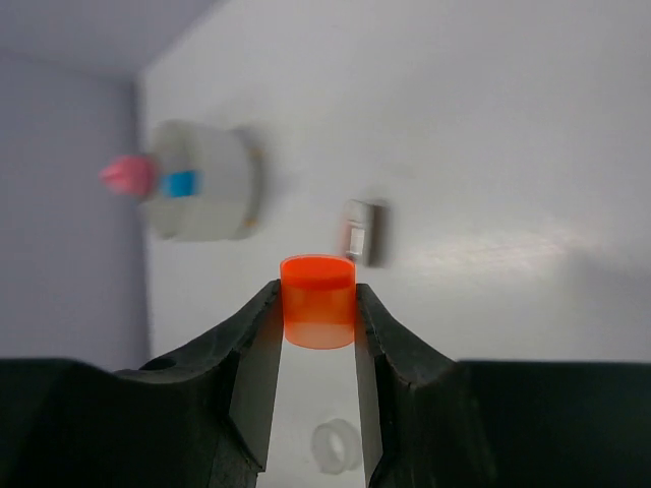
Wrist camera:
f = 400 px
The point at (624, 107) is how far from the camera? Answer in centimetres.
25.8 cm

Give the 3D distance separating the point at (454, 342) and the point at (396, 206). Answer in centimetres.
13.1 cm

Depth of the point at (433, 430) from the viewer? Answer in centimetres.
4.5 cm

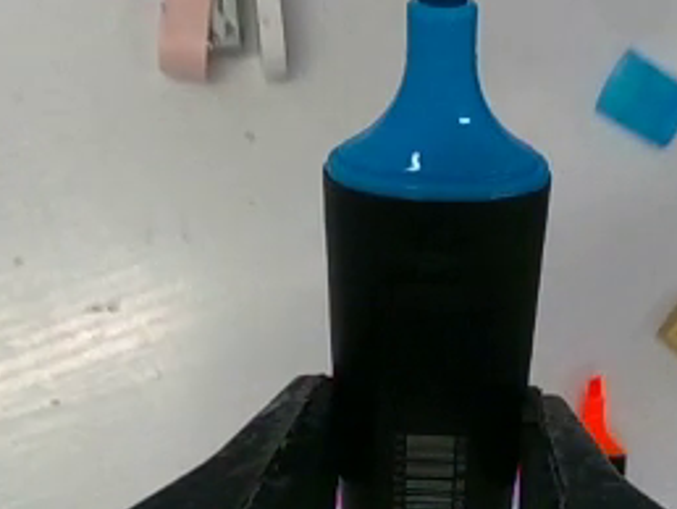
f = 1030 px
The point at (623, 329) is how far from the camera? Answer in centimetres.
37.6 cm

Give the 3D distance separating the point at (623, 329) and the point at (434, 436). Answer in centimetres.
25.7 cm

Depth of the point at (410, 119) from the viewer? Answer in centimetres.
12.0 cm

